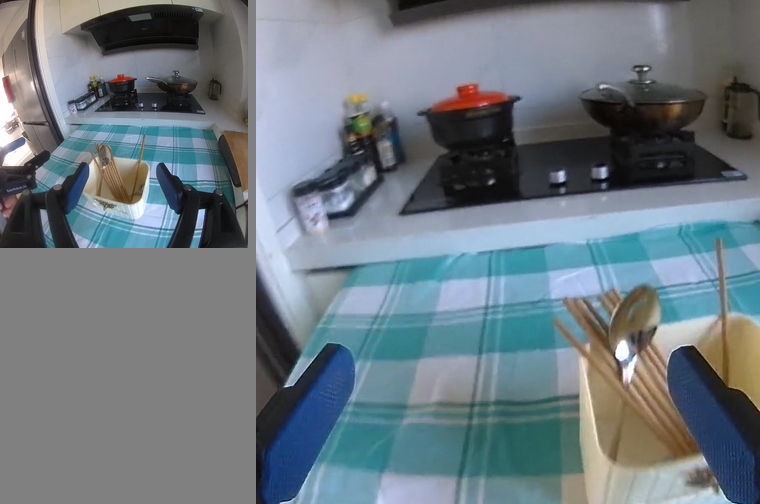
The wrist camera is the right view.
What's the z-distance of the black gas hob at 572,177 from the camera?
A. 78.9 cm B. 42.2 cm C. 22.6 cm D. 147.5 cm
A.

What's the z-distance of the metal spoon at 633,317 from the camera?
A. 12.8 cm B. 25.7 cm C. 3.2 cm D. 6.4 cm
B.

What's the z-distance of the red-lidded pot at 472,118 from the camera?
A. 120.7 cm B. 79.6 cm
B.

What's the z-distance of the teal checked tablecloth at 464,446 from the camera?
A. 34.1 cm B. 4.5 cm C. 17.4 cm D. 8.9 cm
A.

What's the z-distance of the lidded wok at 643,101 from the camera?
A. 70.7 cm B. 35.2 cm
A.

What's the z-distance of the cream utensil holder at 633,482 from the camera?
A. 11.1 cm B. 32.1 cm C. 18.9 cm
C.

